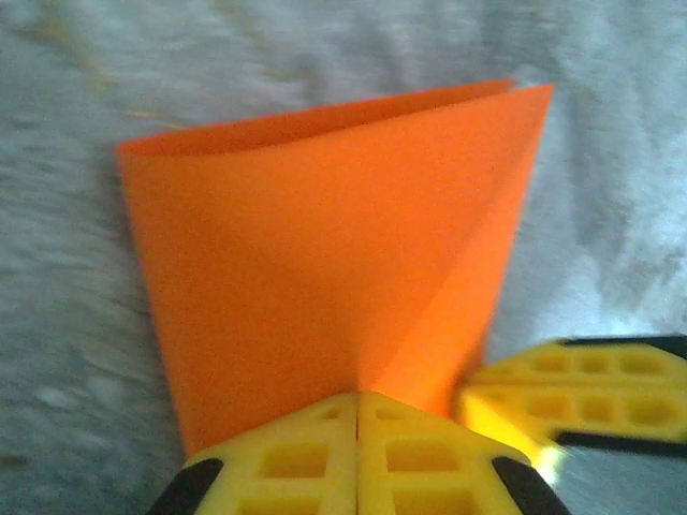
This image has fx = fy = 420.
Prompt: Could you estimate how far the spot at [430, 260] is from the camera? Roughly is fine. Use a full sentence.
Response: The camera sees the spot at [430, 260] at a depth of 10 centimetres.

Prompt: What's the depth to the spot at [300, 226]? Roughly is fine. Use a full sentence.
Response: In camera coordinates, the spot at [300, 226] has a depth of 7 centimetres.

Prompt: How far into the scene is the spot at [612, 212], counting from the camera? Roughly is fine. Use a full sentence.
Response: The range from the camera to the spot at [612, 212] is 20 centimetres.

